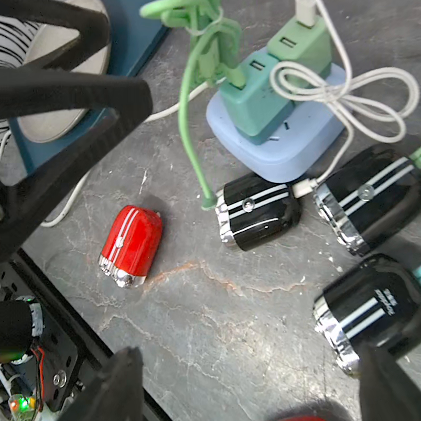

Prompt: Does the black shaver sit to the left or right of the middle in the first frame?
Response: right

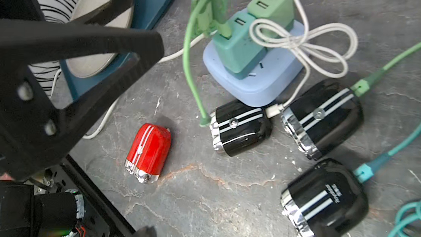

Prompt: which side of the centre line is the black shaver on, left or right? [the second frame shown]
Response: right

